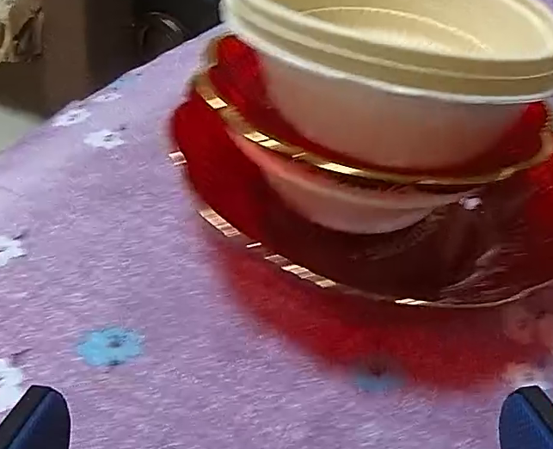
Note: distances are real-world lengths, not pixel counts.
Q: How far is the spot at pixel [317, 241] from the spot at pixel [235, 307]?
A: 0.054 meters
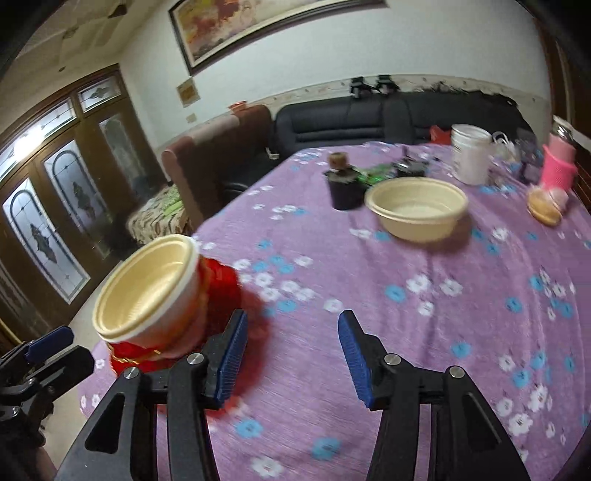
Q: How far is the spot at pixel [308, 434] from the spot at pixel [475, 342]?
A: 0.177 meters
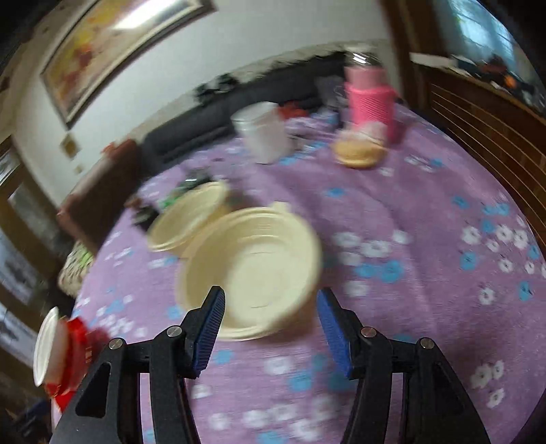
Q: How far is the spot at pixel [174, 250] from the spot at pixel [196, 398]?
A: 0.181 meters
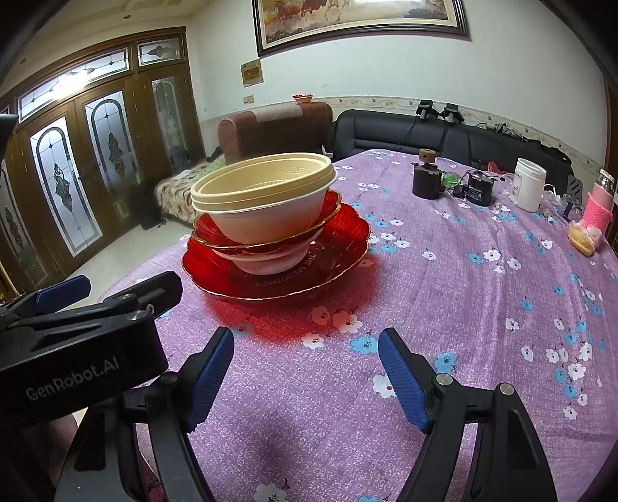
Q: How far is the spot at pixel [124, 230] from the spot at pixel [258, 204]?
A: 3.132 meters
